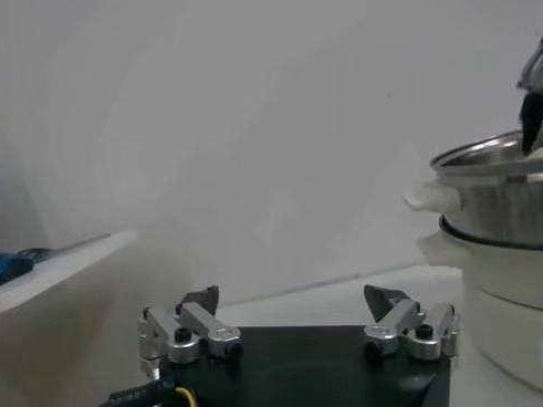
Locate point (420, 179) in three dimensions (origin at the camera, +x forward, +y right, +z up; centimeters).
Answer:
(68.1, 28.1, 4.5)

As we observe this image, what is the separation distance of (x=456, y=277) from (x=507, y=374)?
0.256m

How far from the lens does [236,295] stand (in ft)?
2.509

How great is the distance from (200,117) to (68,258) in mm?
349

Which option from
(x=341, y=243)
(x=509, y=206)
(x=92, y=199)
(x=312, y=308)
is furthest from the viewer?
(x=92, y=199)

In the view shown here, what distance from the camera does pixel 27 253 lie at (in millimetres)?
681

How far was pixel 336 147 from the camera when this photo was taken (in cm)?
69.2

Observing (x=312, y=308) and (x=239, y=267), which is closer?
(x=312, y=308)

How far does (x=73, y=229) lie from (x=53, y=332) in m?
0.263

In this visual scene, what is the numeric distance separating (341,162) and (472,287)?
0.368 metres

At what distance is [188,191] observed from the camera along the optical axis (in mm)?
743

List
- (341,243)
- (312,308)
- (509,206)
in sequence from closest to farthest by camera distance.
(509,206) → (312,308) → (341,243)

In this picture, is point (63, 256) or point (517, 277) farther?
point (63, 256)

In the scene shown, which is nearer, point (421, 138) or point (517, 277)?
point (517, 277)

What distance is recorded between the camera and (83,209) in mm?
782

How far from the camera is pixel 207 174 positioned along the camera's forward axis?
732mm

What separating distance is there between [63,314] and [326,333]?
851mm

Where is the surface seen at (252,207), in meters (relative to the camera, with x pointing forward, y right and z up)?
(0.731, -0.038, -0.008)

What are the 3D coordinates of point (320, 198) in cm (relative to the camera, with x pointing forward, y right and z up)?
(71.0, 9.5, 1.0)

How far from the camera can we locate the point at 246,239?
2.439 ft

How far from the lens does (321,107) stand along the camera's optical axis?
2.246 ft

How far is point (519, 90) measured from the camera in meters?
0.637

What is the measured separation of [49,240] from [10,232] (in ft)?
0.321
